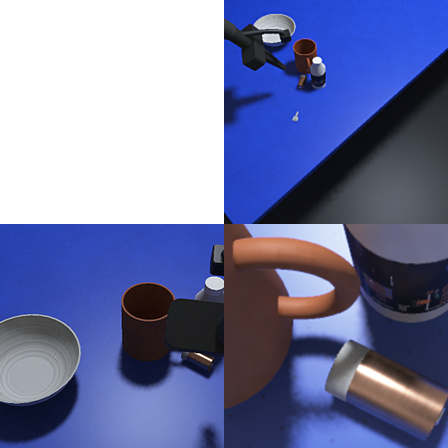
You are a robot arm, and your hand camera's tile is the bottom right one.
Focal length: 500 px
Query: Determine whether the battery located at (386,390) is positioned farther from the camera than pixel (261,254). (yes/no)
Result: yes
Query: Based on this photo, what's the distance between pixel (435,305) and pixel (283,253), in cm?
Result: 8.3
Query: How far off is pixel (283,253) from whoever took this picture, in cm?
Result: 16.0
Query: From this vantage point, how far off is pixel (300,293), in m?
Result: 0.250
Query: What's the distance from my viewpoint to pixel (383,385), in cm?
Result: 20.9
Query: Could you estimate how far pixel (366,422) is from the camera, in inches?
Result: 9.1
